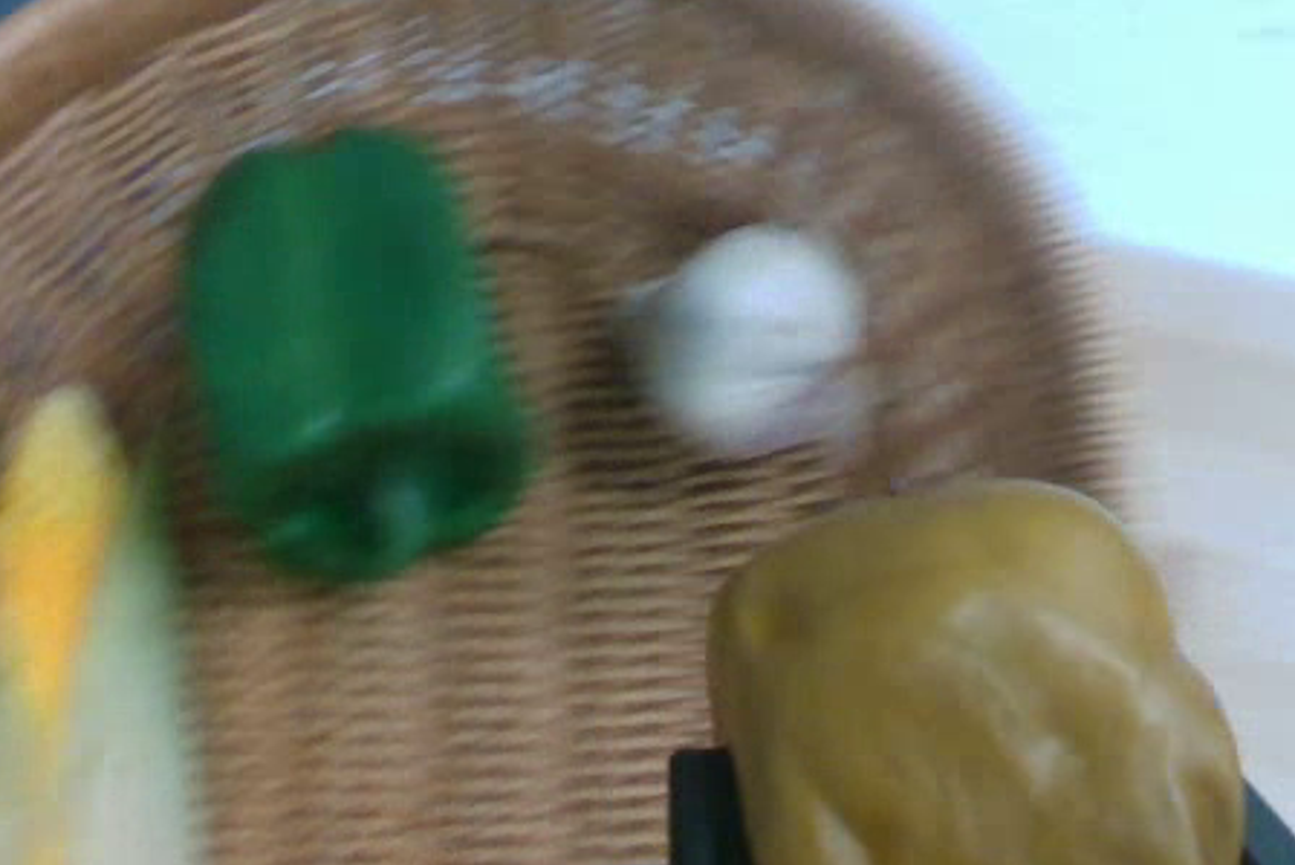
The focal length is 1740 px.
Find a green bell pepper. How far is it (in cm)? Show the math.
Location: (348, 357)
Opposite edges: (291, 146), (399, 569)
Apparent span = sqrt((399 - 291)^2 + (569 - 146)^2) = 437 px
Actual span: about 9.1 cm
Depth = focal length * actual span / apparent span = 1740 * 9.1 / 437 = 36.2 cm
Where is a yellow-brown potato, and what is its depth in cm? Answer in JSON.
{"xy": [992, 768], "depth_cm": 14.5}
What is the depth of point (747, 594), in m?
0.167
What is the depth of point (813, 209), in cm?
38.0
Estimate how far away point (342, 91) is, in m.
0.391
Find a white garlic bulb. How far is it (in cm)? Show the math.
Location: (747, 337)
Opposite edges: (628, 358), (863, 326)
Apparent span = sqrt((863 - 628)^2 + (358 - 326)^2) = 237 px
Actual span: about 5.1 cm
Depth = focal length * actual span / apparent span = 1740 * 5.1 / 237 = 37.4 cm
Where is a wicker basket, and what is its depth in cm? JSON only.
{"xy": [518, 701], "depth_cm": 38.0}
